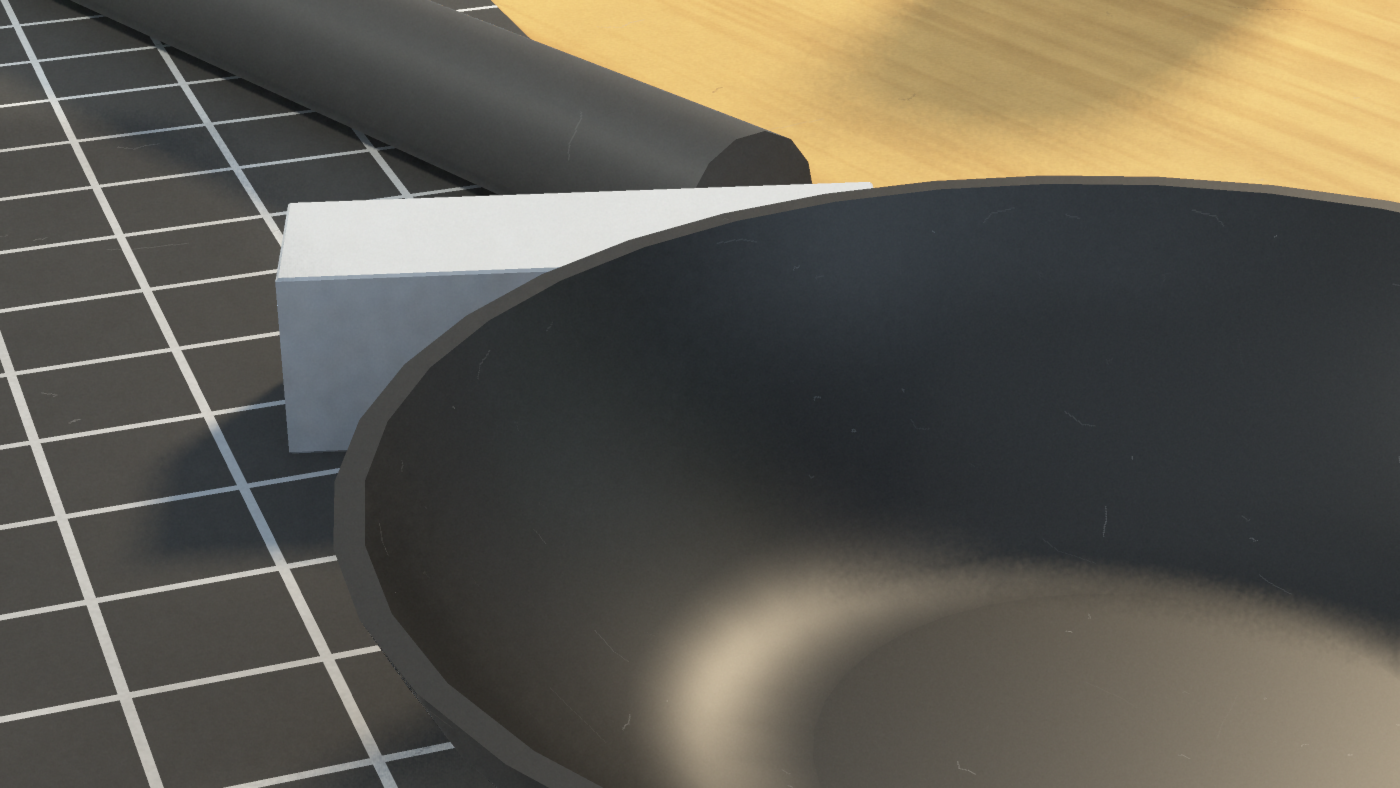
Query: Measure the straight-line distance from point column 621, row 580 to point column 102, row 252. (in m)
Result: 0.154 m.
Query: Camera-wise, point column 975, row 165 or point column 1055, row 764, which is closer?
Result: Point column 1055, row 764.
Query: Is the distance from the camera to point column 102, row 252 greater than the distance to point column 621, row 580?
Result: Yes.
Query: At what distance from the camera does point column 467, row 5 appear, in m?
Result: 0.547 m.
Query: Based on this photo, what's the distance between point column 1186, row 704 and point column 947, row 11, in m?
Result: 0.264 m.
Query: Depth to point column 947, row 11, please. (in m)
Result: 0.545 m.
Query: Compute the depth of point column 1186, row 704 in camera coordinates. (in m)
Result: 0.303 m.
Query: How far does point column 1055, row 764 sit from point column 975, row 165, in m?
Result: 0.192 m.
